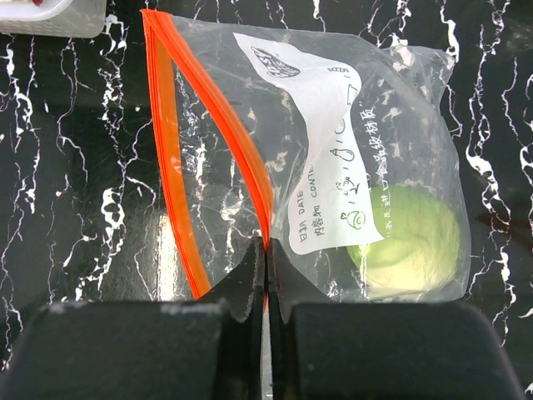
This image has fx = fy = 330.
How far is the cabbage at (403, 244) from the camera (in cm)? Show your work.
Actual size ~ 11.0 cm
Edges: (397, 185), (409, 292)
Apparent size = sqrt((409 - 397)**2 + (292 - 185)**2) = 108 px
Distance from the camera = focal length * actual size / apparent size = 330 * 11.0 / 108 = 33.6 cm
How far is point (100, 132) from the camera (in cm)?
35.2
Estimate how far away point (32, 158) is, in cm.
35.4
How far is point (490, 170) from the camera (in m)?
0.334
